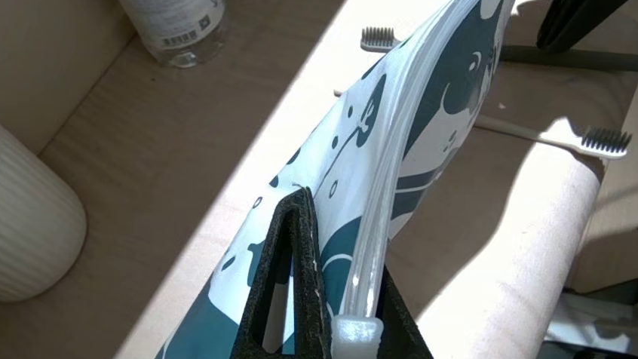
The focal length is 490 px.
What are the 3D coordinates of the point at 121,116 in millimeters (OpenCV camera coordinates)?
(-151, -48, 369)

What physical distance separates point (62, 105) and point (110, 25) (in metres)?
0.07

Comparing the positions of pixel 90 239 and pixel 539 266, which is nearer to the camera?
pixel 539 266

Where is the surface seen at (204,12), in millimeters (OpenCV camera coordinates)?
(-81, -117, 350)

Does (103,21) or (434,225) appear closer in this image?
(434,225)

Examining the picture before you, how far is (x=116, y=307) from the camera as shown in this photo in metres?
0.29

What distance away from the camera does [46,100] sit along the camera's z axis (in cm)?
35.2

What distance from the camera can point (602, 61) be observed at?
33.7 centimetres

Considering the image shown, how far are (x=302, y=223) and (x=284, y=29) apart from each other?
0.30m

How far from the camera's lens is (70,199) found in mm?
306

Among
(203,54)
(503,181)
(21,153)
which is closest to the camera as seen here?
(21,153)

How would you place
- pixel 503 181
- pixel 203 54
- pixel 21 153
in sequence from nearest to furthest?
pixel 21 153 < pixel 503 181 < pixel 203 54

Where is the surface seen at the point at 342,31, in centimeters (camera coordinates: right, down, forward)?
(1.6, -11.1, 38.3)

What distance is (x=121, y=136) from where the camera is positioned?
0.36 meters

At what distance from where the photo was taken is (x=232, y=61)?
0.38 metres

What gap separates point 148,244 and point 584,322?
0.67 metres

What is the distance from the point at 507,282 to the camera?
27.8 cm

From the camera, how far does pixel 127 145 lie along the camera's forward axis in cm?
35.4

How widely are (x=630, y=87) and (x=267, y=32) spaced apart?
251 millimetres

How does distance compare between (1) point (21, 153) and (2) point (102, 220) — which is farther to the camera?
(2) point (102, 220)

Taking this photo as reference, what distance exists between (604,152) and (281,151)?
19.3cm

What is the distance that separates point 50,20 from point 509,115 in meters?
0.32

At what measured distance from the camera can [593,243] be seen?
104.3 cm
